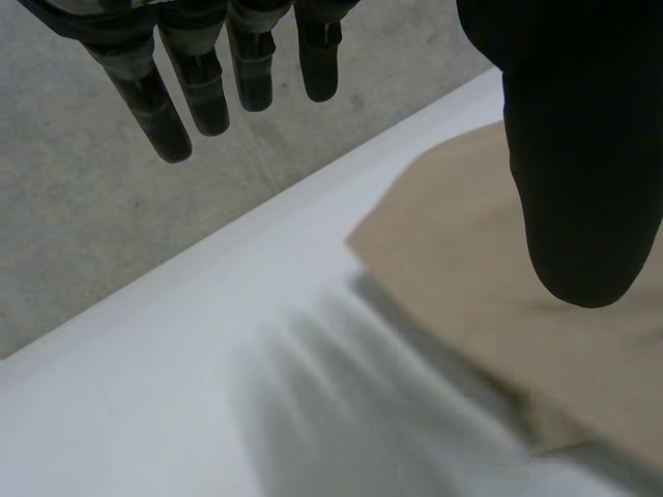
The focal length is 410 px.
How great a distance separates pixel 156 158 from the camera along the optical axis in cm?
62.9

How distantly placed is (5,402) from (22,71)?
0.42 m

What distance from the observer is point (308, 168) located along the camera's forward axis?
73.4 centimetres

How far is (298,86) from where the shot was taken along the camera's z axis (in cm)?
69.5

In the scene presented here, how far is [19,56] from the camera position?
20.97 inches

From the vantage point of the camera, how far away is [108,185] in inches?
23.93

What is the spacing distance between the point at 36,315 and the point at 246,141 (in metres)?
0.42

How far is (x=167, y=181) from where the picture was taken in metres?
0.64

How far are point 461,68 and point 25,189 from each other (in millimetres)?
798

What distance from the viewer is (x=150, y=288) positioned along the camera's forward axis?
57.2 cm

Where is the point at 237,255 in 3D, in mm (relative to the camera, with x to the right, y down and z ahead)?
(-123, 4, 528)

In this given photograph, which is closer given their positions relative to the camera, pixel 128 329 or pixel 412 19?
pixel 128 329

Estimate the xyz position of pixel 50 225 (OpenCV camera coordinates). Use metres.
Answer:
(-0.411, -0.039, 0.587)

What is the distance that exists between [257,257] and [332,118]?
0.36 meters

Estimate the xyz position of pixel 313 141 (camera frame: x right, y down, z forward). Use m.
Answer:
(-0.034, -0.199, 0.730)

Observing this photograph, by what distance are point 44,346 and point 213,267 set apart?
27.7cm

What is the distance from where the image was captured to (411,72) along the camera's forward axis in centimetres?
78.3

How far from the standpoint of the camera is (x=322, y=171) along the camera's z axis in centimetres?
71.8

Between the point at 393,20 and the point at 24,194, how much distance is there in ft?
2.20

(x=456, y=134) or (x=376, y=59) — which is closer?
(x=456, y=134)
